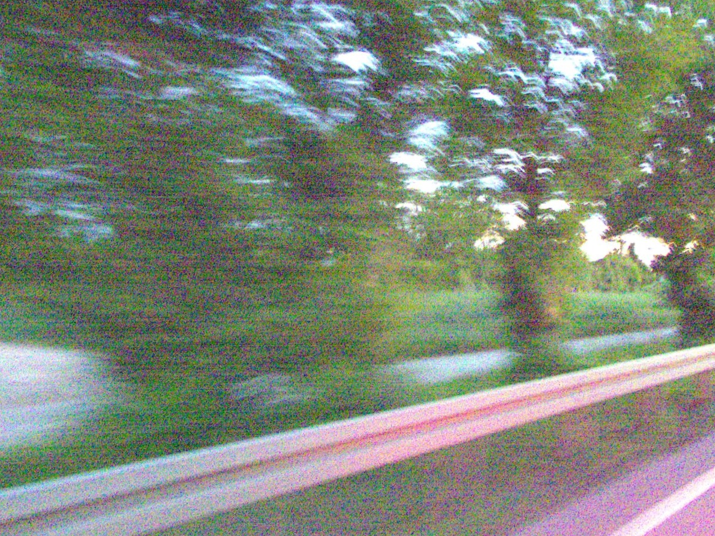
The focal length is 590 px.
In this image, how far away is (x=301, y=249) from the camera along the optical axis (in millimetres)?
6694

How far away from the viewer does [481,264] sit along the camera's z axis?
35.5 feet

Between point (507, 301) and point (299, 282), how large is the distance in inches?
246

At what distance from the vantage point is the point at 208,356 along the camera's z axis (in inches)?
237

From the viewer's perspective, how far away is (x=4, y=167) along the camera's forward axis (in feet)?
14.4

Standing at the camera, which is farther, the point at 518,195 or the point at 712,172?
the point at 712,172

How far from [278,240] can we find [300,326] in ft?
3.10

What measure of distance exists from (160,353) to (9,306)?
142cm

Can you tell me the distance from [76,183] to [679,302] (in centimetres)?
1709

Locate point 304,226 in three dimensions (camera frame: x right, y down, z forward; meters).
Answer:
(-0.65, -0.47, 7.03)

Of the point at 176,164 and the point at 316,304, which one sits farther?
the point at 316,304

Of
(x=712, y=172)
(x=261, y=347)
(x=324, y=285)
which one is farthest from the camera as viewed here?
(x=712, y=172)

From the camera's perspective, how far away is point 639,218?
16.3m

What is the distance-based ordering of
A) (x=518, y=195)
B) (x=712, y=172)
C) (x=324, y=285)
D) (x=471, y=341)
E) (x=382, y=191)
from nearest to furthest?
(x=324, y=285) → (x=382, y=191) → (x=518, y=195) → (x=712, y=172) → (x=471, y=341)

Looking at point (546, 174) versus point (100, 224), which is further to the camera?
point (546, 174)

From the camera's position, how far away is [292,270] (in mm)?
7104

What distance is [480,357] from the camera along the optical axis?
63.0 feet

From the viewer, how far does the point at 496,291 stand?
38.7 ft

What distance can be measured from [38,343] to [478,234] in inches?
550

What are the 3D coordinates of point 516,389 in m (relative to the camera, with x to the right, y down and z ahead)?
(2.90, 2.16, 11.15)

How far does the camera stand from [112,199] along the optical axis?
546 centimetres

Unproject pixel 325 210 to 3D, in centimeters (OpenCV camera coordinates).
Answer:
(-40, -67, 720)

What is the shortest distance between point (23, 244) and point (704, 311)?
17.6 metres
